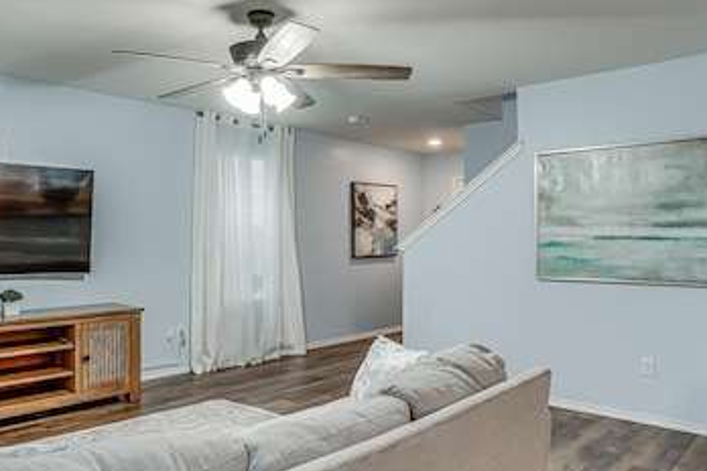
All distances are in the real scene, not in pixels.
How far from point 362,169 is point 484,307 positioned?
2.80m

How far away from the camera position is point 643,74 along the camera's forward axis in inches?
171

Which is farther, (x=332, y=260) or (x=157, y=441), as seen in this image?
(x=332, y=260)

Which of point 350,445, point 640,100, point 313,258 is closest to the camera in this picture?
point 350,445

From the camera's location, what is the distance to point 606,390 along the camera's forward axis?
4.45 m

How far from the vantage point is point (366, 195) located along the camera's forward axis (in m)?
7.32

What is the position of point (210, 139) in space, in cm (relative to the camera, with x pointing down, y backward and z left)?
(-86, -540, 130)

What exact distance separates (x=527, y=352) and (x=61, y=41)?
12.6ft

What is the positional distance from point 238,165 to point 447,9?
3077mm

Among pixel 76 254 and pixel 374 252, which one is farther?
pixel 374 252

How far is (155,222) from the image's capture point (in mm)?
5089

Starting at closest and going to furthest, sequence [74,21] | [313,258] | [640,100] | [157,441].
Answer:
[157,441]
[74,21]
[640,100]
[313,258]

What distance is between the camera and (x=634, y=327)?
4.36m

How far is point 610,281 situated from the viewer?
444 centimetres

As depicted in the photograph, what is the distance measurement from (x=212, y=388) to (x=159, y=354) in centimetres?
66

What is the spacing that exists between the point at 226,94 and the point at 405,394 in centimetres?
196

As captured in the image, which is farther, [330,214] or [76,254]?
[330,214]

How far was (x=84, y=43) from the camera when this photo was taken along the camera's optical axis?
3.44 meters

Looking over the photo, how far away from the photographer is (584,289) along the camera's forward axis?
456cm

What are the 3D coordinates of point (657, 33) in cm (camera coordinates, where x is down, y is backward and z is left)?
(-112, -365, -165)

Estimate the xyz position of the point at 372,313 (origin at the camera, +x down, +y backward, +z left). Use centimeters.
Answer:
(94, -746, -20)

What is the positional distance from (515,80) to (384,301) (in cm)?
370

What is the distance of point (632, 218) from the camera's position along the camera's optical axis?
4343 millimetres
